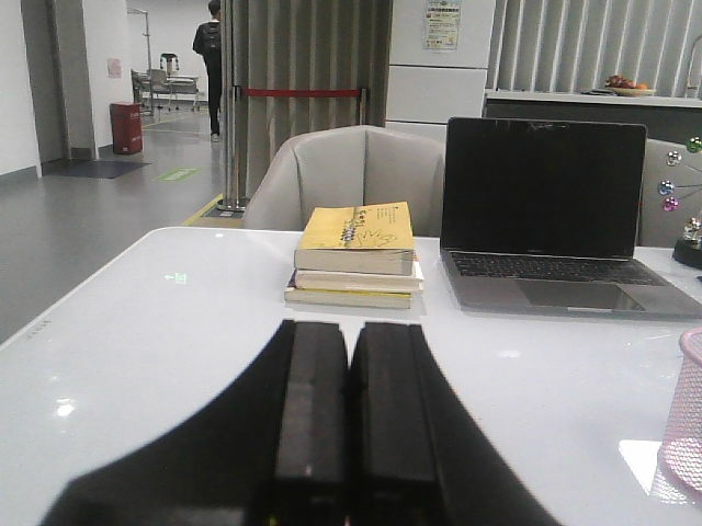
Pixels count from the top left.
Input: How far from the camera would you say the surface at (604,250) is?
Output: Depth: 83.7 cm.
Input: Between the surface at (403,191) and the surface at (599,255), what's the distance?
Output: That's roughly 38.6 cm.
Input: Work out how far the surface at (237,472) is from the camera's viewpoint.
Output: About 6.9 cm from the camera.
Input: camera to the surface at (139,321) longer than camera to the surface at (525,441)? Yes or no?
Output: yes
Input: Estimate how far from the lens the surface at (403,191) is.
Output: The surface at (403,191) sits about 107.2 cm away.
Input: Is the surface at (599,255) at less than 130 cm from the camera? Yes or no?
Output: yes
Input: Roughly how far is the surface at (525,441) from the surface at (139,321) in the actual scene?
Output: Somewhere around 40.6 cm.
